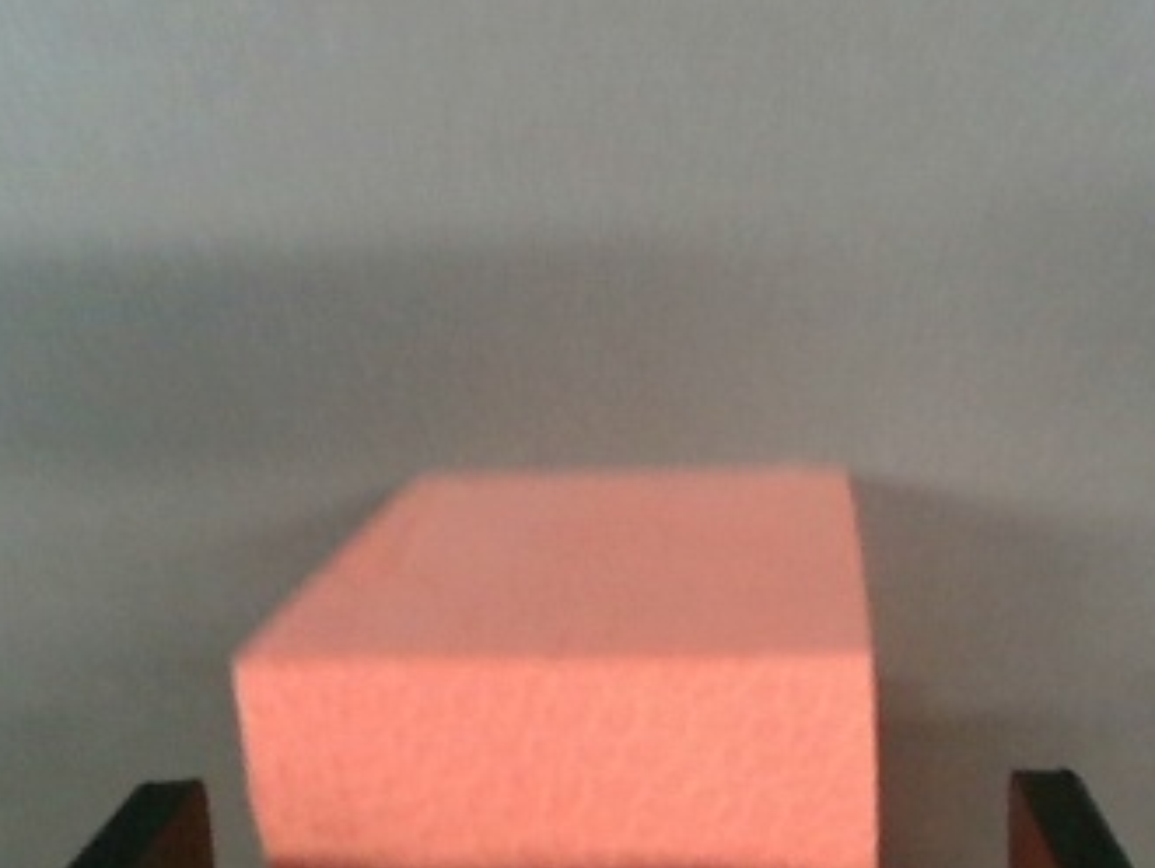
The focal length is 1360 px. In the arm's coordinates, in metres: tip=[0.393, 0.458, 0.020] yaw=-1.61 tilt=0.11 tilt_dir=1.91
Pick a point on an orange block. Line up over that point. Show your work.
Orange block: at (561, 824)
Where the gripper would land: (616, 792)
Offset right in the picture ≈ 0.001 m
Offset up in the picture ≈ 0.017 m, after correcting for the viewing angle (in raw pixels, the point is below the landing spot)
Picture right, in the arm's axes = (cos(yaw), sin(yaw)) = (cos(-1.61), sin(-1.61)) = (-0.039, -0.999)
Picture up, in the arm's axes = (-sin(yaw), cos(yaw)) = (0.999, -0.039)
Move = offset right × picture right + offset up × picture up = 0.001 × (-0.039, -0.999) + 0.017 × (0.999, -0.039) = (0.017, -0.002) m
Target = tip + move = (0.393, 0.458) + (0.017, -0.002) = (0.410, 0.456) m
Length of the move = √(0.017² + (-0.002)²) = 0.017 m
Lined up already (within 0.02 m)? 0.017 < 0.02, so yes
